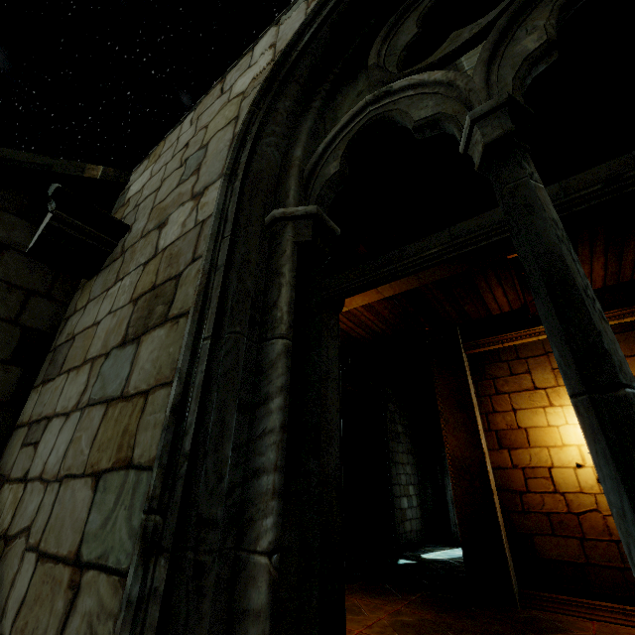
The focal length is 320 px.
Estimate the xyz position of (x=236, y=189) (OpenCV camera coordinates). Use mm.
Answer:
(-475, -754, 1863)

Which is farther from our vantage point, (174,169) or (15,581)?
(174,169)

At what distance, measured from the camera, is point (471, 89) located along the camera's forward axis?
54.1 inches

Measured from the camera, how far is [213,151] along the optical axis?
2.45 m

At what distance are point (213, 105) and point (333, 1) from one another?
1.41m

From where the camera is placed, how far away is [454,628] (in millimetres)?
4367

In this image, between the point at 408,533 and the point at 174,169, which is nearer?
the point at 174,169

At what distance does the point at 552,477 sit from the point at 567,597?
5.69 feet

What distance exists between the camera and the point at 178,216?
7.70ft

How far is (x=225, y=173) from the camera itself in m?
1.93

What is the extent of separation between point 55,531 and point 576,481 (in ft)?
24.0

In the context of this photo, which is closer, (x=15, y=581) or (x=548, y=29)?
(x=548, y=29)

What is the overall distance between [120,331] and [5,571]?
4.61 ft

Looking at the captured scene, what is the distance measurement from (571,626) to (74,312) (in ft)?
24.9

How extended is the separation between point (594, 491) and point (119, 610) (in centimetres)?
715

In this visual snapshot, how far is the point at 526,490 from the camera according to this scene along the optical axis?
19.4 feet

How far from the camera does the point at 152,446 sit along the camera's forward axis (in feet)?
4.41

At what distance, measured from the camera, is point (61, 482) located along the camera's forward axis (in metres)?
1.75

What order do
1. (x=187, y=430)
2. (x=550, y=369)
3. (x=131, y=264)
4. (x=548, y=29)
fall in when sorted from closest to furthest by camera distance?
(x=187, y=430)
(x=548, y=29)
(x=131, y=264)
(x=550, y=369)

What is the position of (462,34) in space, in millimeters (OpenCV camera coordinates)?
(752, -1465, 1642)

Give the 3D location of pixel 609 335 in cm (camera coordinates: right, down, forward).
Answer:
(76, 5, 82)

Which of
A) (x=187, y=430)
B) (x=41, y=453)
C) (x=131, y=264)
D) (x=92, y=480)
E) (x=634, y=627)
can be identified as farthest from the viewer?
(x=634, y=627)

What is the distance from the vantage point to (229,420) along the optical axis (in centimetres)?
118
